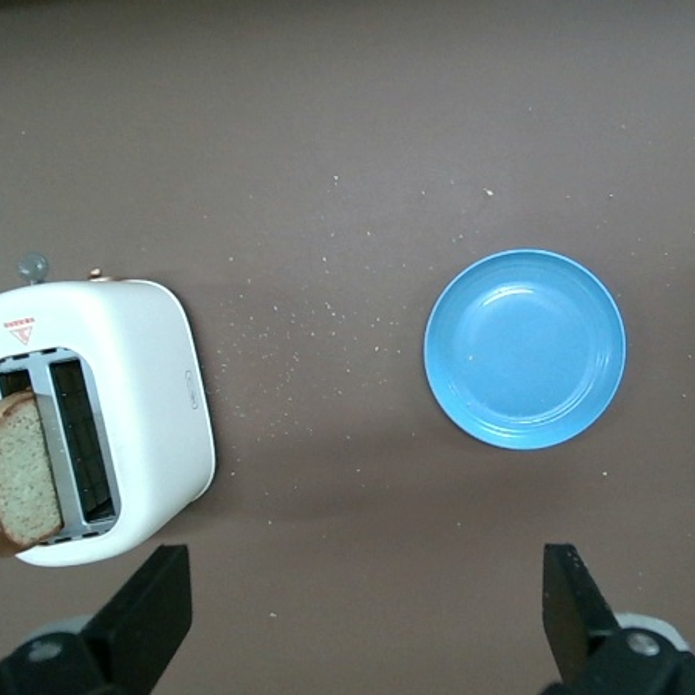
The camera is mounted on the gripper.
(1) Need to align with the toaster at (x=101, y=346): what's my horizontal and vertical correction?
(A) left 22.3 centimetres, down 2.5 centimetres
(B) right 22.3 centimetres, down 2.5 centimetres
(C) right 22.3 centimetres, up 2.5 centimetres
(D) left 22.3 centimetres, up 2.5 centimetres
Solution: D
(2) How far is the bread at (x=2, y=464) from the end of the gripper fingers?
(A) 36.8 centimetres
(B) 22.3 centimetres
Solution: A
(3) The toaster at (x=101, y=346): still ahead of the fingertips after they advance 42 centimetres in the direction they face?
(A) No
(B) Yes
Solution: A
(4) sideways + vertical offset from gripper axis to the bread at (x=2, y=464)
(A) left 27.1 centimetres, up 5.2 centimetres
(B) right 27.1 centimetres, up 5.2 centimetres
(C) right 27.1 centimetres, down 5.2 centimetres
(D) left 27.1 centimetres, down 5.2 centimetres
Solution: D
